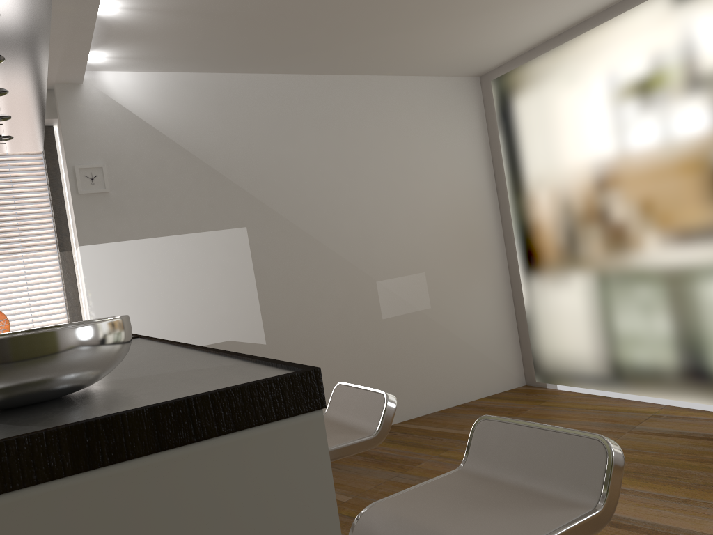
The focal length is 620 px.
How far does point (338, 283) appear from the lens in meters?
4.67

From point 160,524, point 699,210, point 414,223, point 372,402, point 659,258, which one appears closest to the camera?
point 160,524

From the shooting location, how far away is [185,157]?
165 inches

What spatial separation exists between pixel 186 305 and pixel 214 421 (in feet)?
11.6

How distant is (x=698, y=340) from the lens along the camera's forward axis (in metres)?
3.96

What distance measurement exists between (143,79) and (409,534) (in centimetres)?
373

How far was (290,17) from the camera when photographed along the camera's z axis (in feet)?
11.8

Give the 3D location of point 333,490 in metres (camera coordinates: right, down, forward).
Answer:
(-0.03, 0.29, 0.81)

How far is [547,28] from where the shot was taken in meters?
4.47

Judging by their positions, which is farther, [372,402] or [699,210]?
[699,210]

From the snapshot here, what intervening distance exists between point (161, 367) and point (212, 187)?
10.9 feet

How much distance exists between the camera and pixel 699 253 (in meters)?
3.87

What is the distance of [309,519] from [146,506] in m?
0.21

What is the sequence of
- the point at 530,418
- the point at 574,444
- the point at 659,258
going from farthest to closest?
the point at 530,418, the point at 659,258, the point at 574,444

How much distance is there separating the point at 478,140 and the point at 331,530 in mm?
4940

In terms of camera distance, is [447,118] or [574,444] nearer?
[574,444]

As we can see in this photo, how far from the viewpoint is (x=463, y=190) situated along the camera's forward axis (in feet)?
17.3

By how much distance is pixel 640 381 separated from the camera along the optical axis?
438cm

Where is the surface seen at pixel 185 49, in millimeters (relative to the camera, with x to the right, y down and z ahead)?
(-1065, -1355, 3846)

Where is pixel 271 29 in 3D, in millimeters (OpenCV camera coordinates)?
(-516, -1438, 3735)

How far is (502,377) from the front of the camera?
210 inches

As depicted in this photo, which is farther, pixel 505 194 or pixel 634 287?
pixel 505 194

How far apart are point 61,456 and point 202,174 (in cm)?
376
